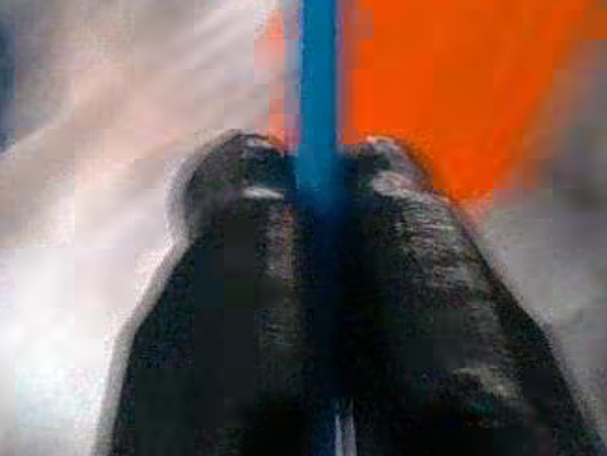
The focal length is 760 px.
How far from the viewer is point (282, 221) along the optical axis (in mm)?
75

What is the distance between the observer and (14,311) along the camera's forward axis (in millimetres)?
909

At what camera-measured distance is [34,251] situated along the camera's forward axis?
0.951 m

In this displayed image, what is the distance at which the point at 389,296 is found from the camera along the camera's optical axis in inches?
2.62

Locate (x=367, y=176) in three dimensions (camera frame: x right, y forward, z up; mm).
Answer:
(7, 84, 6)

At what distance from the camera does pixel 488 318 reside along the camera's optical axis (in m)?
0.065

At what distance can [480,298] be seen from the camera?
0.067 meters

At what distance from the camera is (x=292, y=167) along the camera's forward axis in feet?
0.298

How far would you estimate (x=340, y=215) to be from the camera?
0.085 m

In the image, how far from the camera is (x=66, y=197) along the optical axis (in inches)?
39.31
